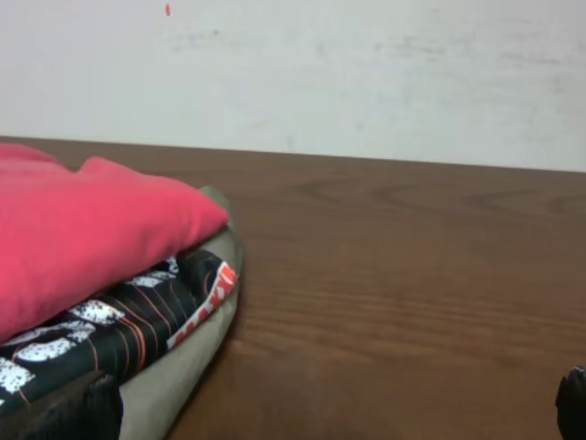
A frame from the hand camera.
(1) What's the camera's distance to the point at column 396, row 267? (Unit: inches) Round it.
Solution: 16
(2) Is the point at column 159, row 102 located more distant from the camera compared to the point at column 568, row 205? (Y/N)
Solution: Y
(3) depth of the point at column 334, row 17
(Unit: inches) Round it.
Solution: 21
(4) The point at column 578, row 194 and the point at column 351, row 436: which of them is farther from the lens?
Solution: point at column 578, row 194
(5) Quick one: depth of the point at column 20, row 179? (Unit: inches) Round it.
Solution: 12
